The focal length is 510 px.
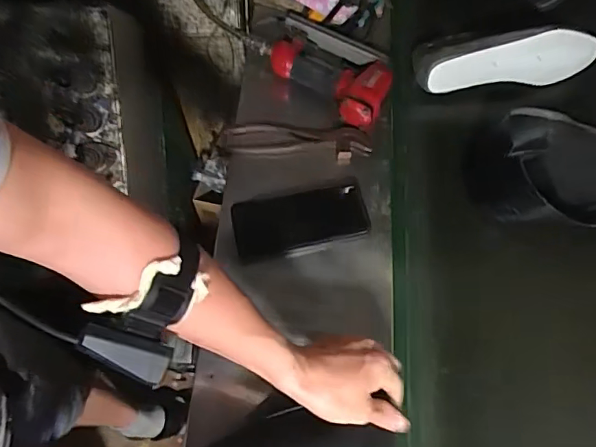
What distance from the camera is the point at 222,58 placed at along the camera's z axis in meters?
1.188

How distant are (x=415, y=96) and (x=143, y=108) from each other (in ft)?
1.794

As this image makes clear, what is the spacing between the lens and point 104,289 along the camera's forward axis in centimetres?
37.4

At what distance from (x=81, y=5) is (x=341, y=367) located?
0.708 m

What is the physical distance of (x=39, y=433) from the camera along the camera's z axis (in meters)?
0.713

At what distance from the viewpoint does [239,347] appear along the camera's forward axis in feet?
1.391

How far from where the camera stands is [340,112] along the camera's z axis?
68.6 centimetres

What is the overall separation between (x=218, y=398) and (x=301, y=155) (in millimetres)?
342

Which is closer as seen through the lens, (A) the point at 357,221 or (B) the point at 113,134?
(A) the point at 357,221

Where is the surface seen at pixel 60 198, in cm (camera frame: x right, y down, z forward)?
(-15.8, -1.7, 33.7)

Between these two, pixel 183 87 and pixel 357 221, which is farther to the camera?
pixel 183 87

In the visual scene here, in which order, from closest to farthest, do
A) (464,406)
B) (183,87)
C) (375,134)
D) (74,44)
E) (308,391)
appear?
(308,391), (464,406), (375,134), (74,44), (183,87)

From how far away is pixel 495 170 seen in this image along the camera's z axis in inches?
26.72

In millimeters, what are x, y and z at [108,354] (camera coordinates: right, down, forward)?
(-141, 98, 375)

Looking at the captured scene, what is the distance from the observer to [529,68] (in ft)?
2.436

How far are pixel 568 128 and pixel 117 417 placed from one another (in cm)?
102.8

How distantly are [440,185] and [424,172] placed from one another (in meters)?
0.030

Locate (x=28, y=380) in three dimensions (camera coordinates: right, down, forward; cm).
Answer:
(-33.3, 19.5, 62.5)

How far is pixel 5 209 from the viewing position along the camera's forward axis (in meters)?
0.321

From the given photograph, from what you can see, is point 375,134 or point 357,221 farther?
point 375,134

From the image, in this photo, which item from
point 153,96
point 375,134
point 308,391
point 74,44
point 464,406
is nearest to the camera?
point 308,391

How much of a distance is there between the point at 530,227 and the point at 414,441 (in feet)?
1.013

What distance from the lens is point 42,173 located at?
329 mm
